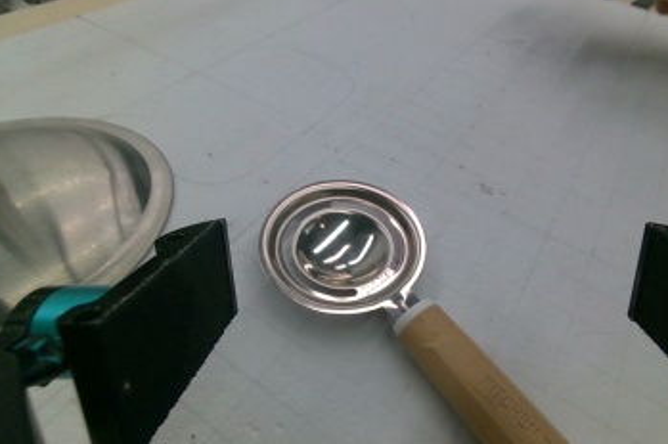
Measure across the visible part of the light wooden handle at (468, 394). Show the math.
Actual size ≈ 2.1 cm
Opposite edges: (453, 409), (496, 368)
Size in the image = √((496 - 453)² + (409 - 368)²) = 59 px
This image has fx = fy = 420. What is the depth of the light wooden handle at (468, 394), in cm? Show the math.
Depth = focal length · actual size / size in the image = 420 · 2.1 / 59 = 14.9 cm
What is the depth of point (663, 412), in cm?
16.2
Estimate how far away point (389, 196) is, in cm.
21.0
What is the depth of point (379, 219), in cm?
20.6
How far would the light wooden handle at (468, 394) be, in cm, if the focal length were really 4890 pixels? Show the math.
Depth = focal length · actual size / size in the image = 4890 · 2.1 / 59 = 174.1 cm
